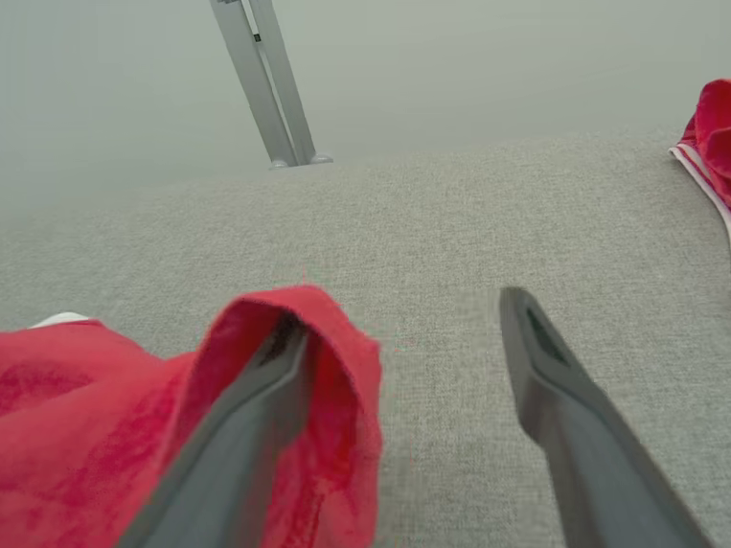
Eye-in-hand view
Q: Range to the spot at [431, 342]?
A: 22 cm
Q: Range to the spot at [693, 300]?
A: 21 cm
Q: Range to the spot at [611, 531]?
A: 6 cm
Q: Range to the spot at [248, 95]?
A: 70 cm
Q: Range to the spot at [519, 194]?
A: 30 cm
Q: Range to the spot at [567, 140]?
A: 37 cm
